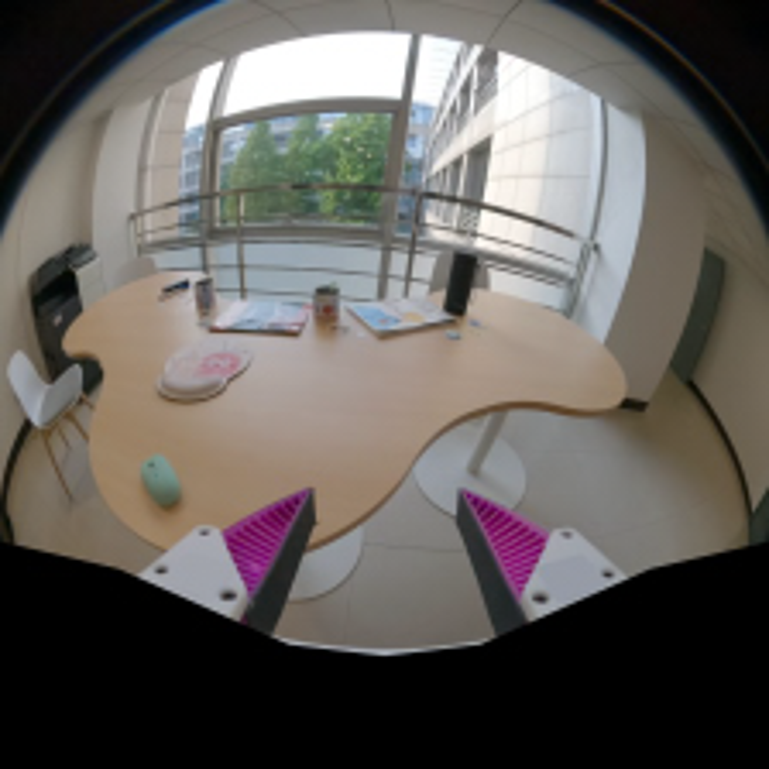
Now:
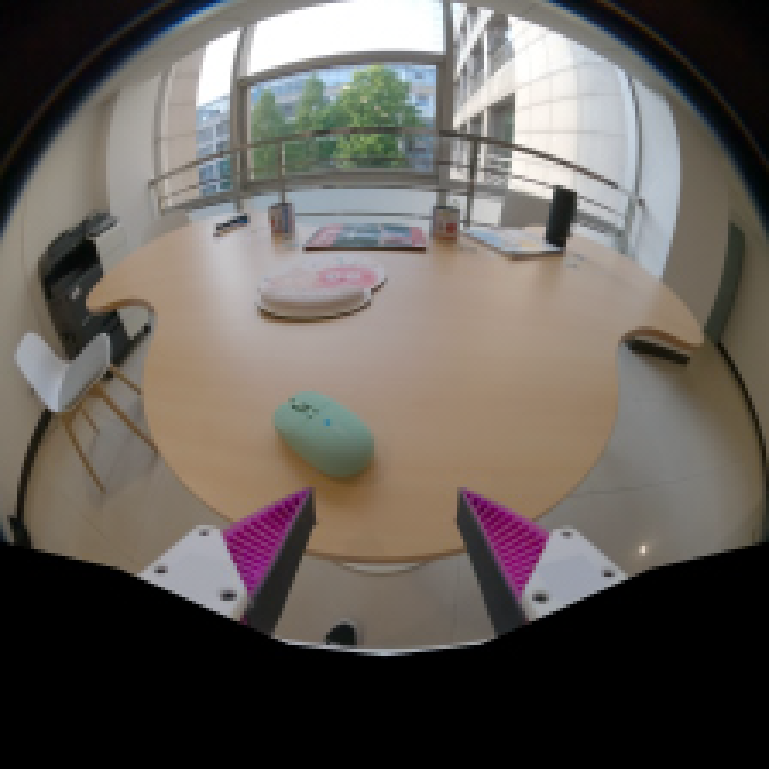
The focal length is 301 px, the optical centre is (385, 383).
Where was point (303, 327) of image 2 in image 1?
[178, 407]
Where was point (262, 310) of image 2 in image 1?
[159, 391]
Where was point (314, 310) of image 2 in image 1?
[186, 394]
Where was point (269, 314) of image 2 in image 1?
[163, 395]
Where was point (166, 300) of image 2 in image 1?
[112, 364]
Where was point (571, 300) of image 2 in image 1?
[415, 381]
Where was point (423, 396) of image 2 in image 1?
[221, 467]
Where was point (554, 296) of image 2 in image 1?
[395, 379]
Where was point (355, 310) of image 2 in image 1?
[213, 396]
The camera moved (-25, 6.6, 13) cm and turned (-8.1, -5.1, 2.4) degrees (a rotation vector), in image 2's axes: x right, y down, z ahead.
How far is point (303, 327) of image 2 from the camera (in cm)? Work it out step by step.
Same point in image 1: (178, 407)
Lens distortion: too large to triangulate
Depth ≈ 39.2 cm
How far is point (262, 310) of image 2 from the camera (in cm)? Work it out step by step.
Same point in image 1: (159, 391)
Lens distortion: too large to triangulate
Depth ≈ 42.5 cm
